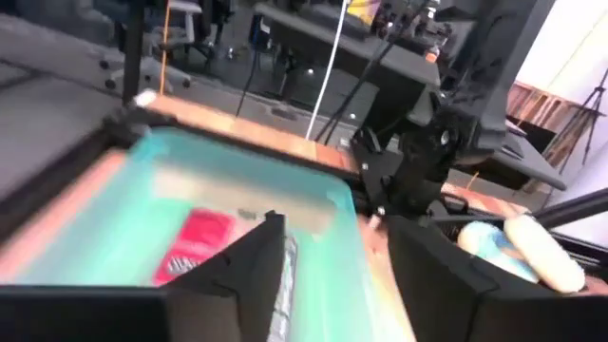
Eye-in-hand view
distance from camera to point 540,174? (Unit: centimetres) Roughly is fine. ~63 cm
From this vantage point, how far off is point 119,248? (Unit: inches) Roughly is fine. ~9 in
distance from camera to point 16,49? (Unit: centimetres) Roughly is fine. ~219 cm
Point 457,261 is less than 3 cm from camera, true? no
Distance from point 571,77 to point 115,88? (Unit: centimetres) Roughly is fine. ~391 cm
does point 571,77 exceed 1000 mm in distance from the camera yes
